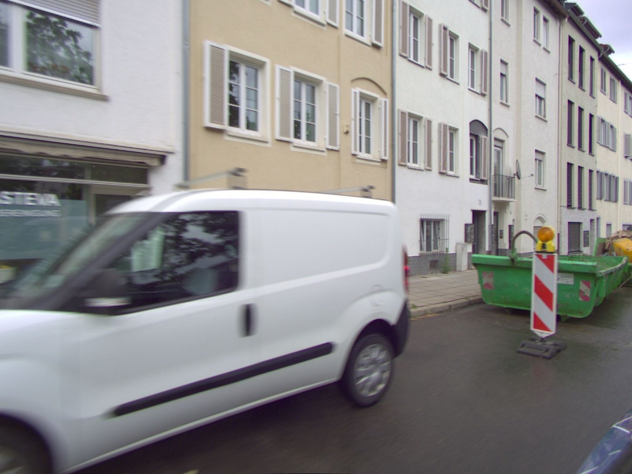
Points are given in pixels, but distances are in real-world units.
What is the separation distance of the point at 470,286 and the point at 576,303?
372 centimetres

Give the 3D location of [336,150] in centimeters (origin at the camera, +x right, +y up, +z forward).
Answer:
(53, 219, 1028)

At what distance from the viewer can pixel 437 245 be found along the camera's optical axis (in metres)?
14.1

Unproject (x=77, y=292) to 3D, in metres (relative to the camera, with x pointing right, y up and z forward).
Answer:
(-2.09, -0.47, 3.41)

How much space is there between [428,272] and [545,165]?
11116mm

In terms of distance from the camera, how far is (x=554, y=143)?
65.9 ft

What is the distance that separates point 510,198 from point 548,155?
542 cm

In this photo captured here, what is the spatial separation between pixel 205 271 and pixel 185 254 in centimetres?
33

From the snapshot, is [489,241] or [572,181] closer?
[489,241]

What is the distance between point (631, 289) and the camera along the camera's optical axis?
12.6 metres

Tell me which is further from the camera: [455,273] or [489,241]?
[489,241]

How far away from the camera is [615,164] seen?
27.6m

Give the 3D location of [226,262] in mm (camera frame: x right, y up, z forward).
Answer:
(-594, -161, 2589)

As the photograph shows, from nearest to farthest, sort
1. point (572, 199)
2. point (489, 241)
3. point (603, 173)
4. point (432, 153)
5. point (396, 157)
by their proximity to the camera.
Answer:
point (396, 157) < point (432, 153) < point (489, 241) < point (572, 199) < point (603, 173)

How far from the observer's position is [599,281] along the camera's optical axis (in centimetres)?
660

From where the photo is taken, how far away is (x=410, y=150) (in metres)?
12.7

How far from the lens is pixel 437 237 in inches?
544

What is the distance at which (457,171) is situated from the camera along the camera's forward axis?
47.5 feet

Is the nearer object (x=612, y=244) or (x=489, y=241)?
(x=612, y=244)

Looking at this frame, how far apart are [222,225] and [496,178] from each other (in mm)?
17758

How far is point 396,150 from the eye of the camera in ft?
39.1

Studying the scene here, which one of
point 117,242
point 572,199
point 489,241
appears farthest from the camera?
point 572,199

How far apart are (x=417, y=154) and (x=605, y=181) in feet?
65.5
